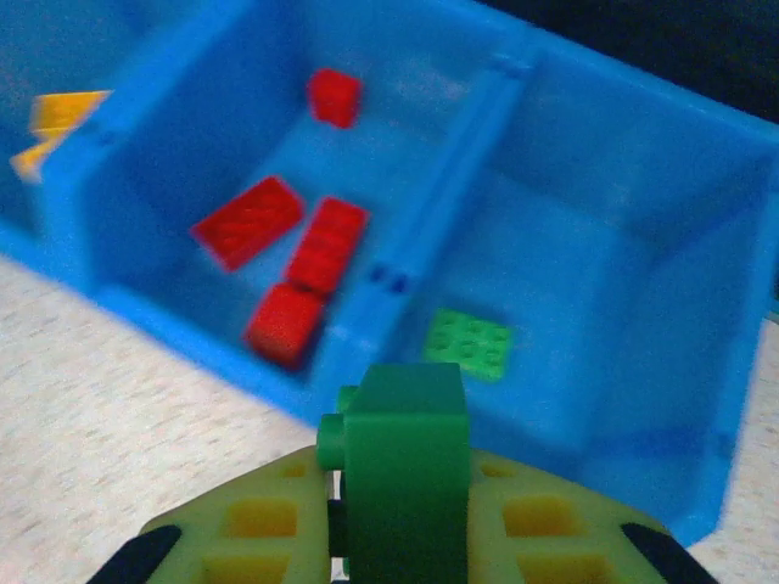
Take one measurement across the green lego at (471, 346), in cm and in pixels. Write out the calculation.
Real span ≈ 4.7 cm
Opposite edges: (428, 333), (505, 356)
Span in the image = √((505 − 428)² + (356 − 333)²) = 80 px
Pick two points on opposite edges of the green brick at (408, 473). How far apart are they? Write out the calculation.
Real span ≈ 2.0 cm
Opposite edges: (342, 473), (471, 473)
Span in the image = 471 − 342 = 129 px
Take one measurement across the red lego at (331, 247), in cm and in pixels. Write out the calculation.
Real span ≈ 3.3 cm
Opposite edges: (304, 234), (351, 257)
Span in the image = √((351 − 304)² + (257 − 234)²) = 52 px
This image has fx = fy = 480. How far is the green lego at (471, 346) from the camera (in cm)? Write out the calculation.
Depth = focal length × real span ÷ span in the image = 480 × 4.7 ÷ 80 = 28.2 cm
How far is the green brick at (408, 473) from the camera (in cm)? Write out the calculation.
Depth = focal length × real span ÷ span in the image = 480 × 2.0 ÷ 129 = 7.4 cm
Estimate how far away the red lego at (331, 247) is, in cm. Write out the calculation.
Depth = focal length × real span ÷ span in the image = 480 × 3.3 ÷ 52 = 30.5 cm
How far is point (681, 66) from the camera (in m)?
0.26
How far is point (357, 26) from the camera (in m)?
0.30
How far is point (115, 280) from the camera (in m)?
0.26
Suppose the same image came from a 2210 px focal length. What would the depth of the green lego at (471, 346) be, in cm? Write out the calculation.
Depth = focal length × real span ÷ span in the image = 2210 × 4.7 ÷ 80 = 129.8 cm
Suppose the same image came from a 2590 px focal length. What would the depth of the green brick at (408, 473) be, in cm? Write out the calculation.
Depth = focal length × real span ÷ span in the image = 2590 × 2.0 ÷ 129 = 40.2 cm
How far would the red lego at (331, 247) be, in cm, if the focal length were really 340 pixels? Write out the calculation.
Depth = focal length × real span ÷ span in the image = 340 × 3.3 ÷ 52 = 21.6 cm
